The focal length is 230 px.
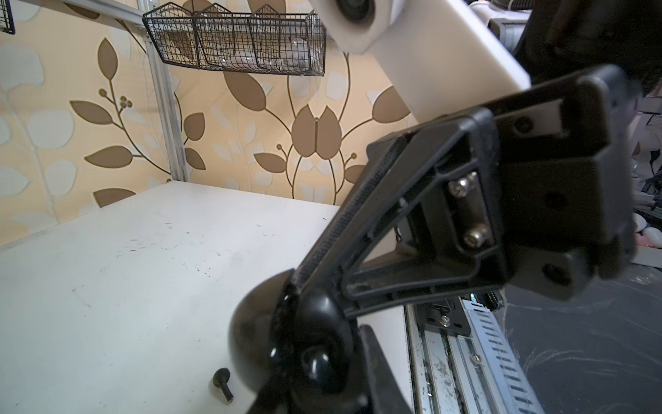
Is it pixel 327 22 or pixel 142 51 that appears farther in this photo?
pixel 142 51

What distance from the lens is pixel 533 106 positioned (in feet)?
0.253

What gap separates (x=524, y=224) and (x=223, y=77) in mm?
786

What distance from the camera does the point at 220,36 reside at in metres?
0.575

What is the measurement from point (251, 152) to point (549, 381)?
77.4 cm

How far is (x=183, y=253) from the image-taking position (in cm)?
43.0

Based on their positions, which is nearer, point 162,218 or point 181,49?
point 162,218

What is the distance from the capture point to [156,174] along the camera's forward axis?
28.50 inches

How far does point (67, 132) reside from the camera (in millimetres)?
506

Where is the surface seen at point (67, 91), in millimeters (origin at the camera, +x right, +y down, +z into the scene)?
(-569, -232, 498)

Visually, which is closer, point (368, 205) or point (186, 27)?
point (368, 205)

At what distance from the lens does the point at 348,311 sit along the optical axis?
8.2 centimetres

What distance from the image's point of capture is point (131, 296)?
0.336m

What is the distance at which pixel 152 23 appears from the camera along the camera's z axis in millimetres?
516

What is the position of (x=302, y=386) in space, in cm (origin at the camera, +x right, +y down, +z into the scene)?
(-0.8, 4.5, 6.2)

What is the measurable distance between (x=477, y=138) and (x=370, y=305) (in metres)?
0.065

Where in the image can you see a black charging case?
[250, 340]

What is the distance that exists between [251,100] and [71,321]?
0.584 meters
